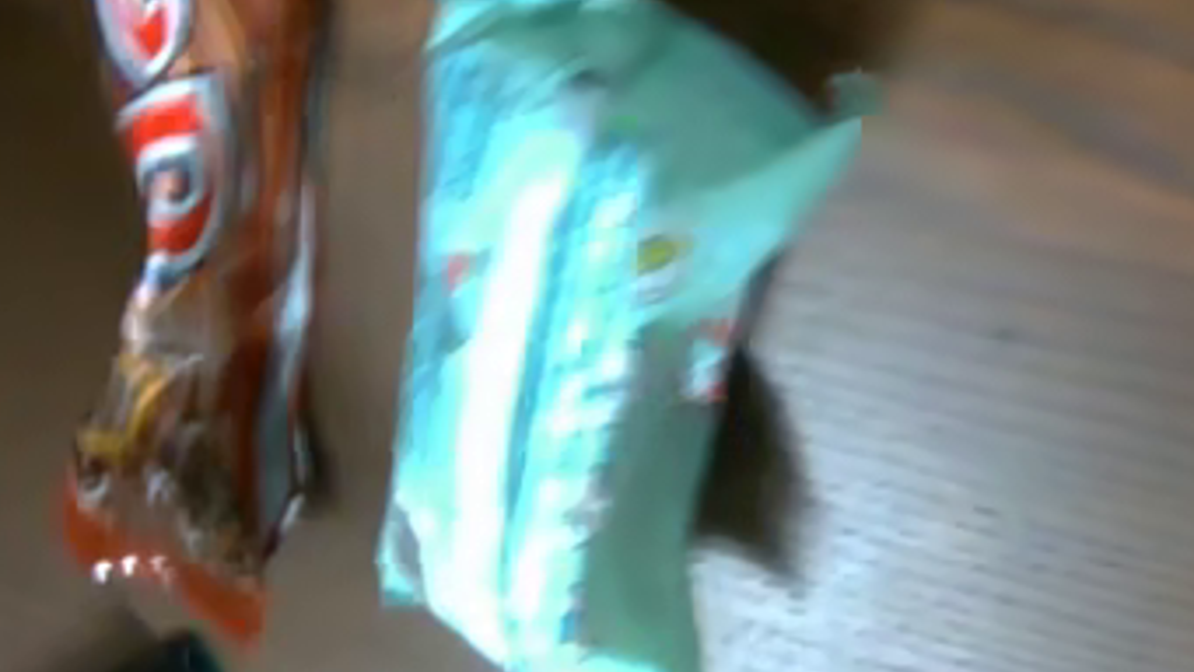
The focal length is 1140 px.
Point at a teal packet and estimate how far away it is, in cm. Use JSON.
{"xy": [635, 162], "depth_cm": 14.8}
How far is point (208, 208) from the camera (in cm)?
18.7
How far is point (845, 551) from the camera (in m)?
0.200
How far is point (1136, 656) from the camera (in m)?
0.190
